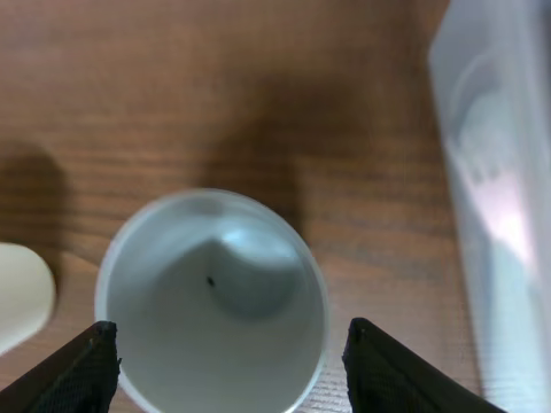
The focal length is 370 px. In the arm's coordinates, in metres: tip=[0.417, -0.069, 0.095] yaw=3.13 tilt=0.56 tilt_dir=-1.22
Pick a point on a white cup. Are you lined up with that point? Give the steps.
White cup: pixel (211, 296)
Spot straight below the gripper: (263, 285)
Gap right in the picture ≈ -0.027 m
Gap up in the picture ≈ -0.006 m
Picture right, in the arm's axes = (cos(yaw), sin(yaw)) = (cos(3.13), sin(3.13)) = (-1.000, 0.012)
Picture up, in the arm's axes = (-sin(yaw), cos(yaw)) = (-0.012, -1.000)
Move = gap right × picture right + gap up × picture up = -0.027 × (-1.000, 0.012) + (-0.006) × (-0.012, -1.000) = (0.027, 0.006) m
Target = tip + move = (0.417, -0.069) + (0.027, 0.006) = (0.444, -0.063) m
Length of the move = √(0.027² + 0.006²) = 0.028 m
Lined up (within 0.02 m)? 0.028 ≥ 0.02, so no
